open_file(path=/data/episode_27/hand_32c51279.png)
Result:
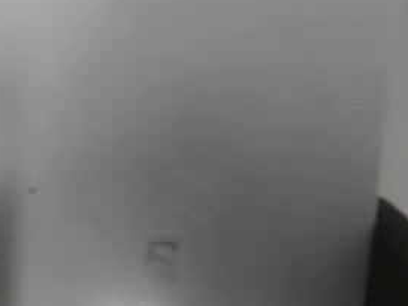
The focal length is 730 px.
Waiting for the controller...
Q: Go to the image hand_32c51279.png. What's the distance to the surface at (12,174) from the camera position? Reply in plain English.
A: It's about 0.102 meters away.
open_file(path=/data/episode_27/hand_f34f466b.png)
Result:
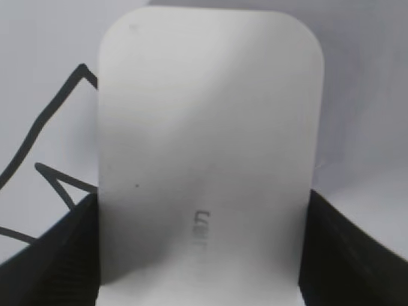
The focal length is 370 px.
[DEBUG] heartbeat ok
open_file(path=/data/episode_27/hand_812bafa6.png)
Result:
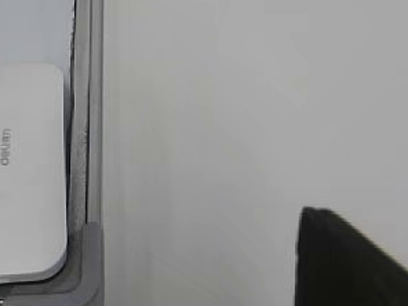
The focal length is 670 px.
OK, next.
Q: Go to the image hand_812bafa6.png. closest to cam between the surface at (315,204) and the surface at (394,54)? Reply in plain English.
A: Looks like the surface at (315,204).
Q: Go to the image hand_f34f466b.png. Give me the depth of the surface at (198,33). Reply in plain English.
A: Its depth is about 0.095 meters.
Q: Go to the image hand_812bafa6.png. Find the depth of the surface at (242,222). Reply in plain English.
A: About 0.374 meters from the camera.
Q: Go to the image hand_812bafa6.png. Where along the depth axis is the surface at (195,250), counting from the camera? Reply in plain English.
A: Maybe 0.362 meters.
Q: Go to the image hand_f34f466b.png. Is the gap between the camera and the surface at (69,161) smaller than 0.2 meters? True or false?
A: True
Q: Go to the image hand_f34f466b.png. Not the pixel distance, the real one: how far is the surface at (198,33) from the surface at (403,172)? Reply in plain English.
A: They're about 0.099 meters apart.
